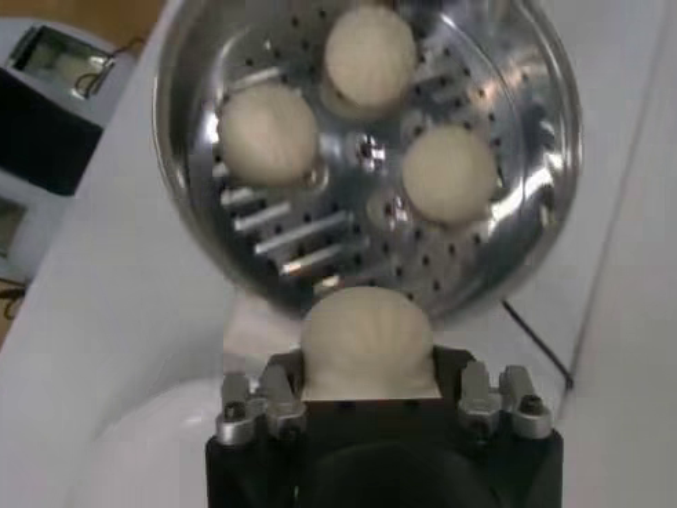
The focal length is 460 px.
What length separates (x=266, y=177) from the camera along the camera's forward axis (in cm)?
34.6

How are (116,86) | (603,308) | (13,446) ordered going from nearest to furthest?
(13,446)
(603,308)
(116,86)

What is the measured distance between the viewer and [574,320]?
552 millimetres

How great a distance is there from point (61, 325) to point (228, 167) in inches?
10.95

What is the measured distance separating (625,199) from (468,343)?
0.909ft

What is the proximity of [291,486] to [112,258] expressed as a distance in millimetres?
443

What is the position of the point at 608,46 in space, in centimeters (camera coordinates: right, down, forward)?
(36.2, -27.8, 59.3)

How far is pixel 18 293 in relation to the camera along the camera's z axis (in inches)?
42.04

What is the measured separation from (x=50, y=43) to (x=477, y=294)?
121.7 centimetres

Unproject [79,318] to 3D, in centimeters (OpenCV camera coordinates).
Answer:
(-27.1, 6.7, 49.0)

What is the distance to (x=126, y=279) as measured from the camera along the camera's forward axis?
0.500 metres

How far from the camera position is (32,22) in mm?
1074

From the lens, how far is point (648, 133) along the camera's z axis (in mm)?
581

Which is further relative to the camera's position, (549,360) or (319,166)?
(549,360)

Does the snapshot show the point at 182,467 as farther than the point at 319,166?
Yes

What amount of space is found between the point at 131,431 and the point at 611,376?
50.9cm

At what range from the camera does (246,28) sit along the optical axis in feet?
1.215

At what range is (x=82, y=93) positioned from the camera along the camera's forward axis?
1.115 m

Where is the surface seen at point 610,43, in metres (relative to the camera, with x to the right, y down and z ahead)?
(0.364, -0.282, 0.593)

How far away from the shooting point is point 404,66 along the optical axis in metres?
0.351

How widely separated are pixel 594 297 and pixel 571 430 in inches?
6.49

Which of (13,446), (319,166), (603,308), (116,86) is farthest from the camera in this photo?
(116,86)

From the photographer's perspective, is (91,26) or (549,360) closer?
(549,360)
